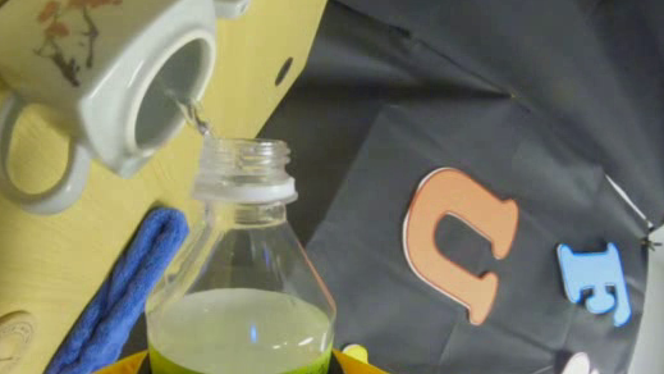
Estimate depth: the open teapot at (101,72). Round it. about 7 centimetres
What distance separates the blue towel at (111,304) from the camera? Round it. about 32 centimetres
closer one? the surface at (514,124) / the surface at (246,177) the surface at (246,177)
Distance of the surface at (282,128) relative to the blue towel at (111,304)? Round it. about 56 centimetres
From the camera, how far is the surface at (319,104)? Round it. about 88 centimetres
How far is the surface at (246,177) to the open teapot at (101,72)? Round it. about 5 centimetres
